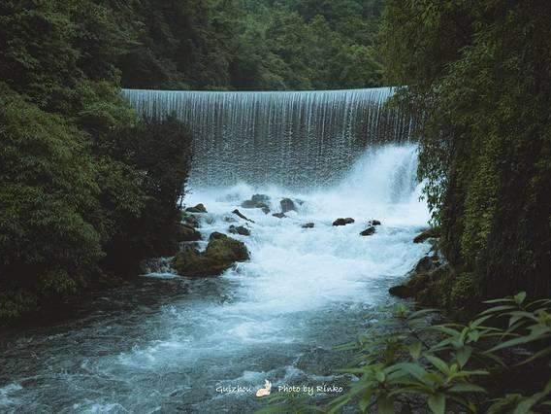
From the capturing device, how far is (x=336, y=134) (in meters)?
22.2

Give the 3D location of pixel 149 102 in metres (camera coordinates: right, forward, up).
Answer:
(-6.17, 22.51, 5.12)

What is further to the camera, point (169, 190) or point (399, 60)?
point (169, 190)

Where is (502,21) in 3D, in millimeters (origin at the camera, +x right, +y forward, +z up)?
(1769, 3605, 1437)

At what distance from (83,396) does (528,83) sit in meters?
5.50

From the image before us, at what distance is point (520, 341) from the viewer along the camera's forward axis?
114 centimetres

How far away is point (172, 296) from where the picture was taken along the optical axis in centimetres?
977

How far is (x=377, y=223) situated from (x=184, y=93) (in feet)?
41.8

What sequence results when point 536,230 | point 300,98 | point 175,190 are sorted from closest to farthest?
1. point 536,230
2. point 175,190
3. point 300,98

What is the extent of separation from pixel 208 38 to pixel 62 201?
28.5 meters

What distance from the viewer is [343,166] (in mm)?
22110

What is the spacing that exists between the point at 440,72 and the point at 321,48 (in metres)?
36.6

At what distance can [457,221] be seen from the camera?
709 centimetres

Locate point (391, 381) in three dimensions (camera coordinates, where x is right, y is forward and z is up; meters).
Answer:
(0.32, 1.27, -0.48)

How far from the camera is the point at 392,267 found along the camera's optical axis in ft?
39.8

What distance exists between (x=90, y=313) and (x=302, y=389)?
4900 millimetres

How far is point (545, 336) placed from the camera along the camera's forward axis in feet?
3.79

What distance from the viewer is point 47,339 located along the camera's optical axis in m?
7.04

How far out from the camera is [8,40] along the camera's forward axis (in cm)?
1059

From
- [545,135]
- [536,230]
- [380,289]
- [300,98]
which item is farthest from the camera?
[300,98]

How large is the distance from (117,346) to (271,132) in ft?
56.9

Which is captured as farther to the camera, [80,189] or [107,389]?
[80,189]
